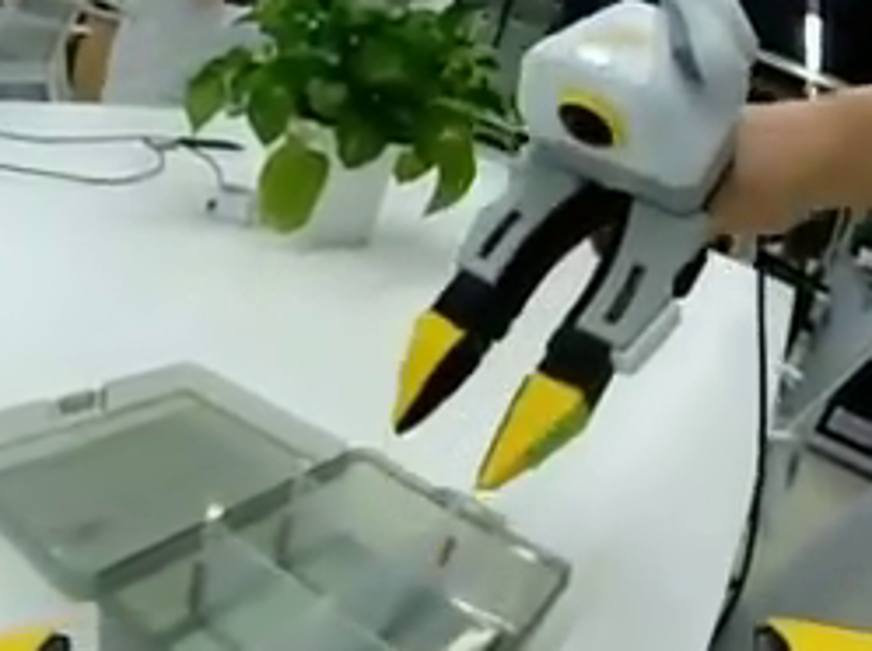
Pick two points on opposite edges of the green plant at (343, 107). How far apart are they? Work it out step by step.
Actual size ≈ 29.3 cm
Endpoints: (224, 53), (476, 168)
Size in pixels = sqrt((476 - 224)^2 + (168 - 53)^2) = 277 px
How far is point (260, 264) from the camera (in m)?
0.681
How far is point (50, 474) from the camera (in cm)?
28.0
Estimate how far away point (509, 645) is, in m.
0.246
